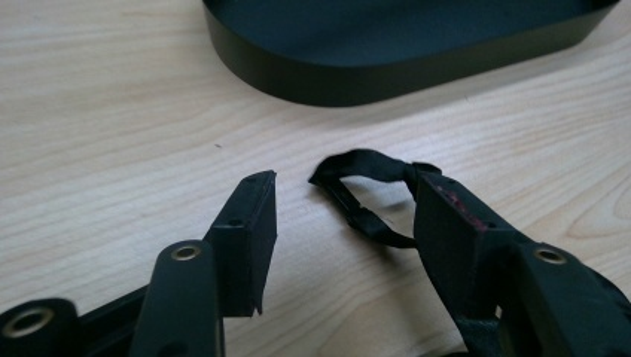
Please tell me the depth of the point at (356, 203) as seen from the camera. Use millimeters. 146 mm
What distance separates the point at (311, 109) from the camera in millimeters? 177 mm
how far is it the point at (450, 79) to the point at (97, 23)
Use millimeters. 218 mm
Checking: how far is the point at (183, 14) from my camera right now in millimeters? 208 mm
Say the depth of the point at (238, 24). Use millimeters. 206 mm
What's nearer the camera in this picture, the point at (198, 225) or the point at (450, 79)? the point at (198, 225)
